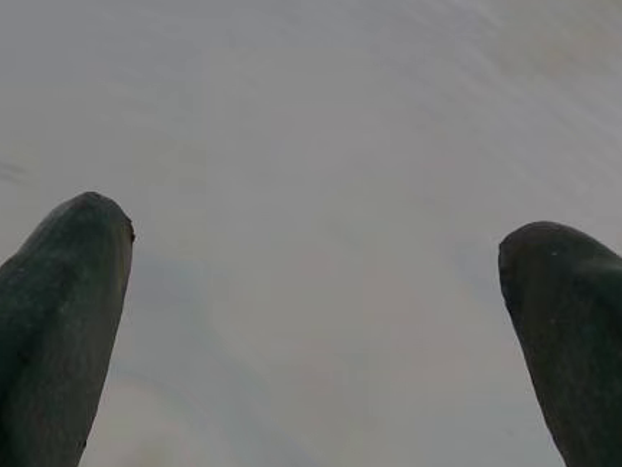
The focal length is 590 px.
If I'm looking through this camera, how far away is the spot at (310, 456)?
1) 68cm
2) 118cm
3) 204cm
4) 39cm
4) 39cm
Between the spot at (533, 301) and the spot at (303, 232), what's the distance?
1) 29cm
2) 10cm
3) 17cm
3) 17cm
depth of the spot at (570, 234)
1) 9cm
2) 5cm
1) 9cm
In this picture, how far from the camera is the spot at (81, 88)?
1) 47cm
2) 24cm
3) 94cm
2) 24cm
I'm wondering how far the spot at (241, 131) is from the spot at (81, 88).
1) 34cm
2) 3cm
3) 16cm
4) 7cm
4) 7cm
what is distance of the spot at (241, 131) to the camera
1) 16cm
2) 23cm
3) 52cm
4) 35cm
2) 23cm
